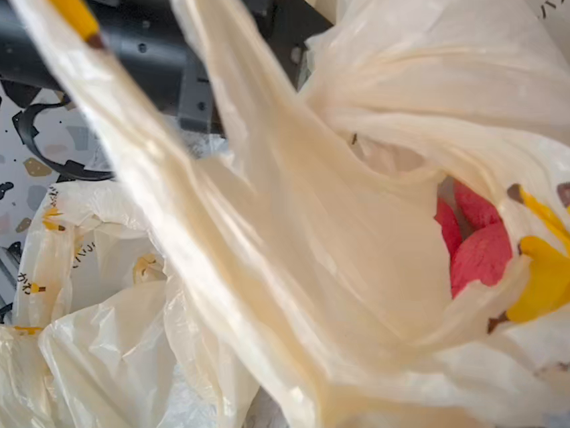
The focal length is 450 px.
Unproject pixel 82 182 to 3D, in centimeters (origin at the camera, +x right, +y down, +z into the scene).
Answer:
(-18.0, -2.5, 42.5)

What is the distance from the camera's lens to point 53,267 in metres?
0.494

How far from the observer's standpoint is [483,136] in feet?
0.479

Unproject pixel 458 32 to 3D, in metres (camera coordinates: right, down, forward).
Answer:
(0.064, -0.061, 0.160)

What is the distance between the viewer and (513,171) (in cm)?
13.9

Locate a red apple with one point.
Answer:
(477, 246)

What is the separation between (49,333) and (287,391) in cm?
37.1

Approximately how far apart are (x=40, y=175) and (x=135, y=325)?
47.7cm

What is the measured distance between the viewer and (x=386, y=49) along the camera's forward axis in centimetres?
16.7

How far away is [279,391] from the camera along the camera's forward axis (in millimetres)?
106

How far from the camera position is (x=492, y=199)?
0.146m

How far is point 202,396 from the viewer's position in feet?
1.260

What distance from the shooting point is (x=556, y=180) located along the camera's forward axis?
0.130 meters
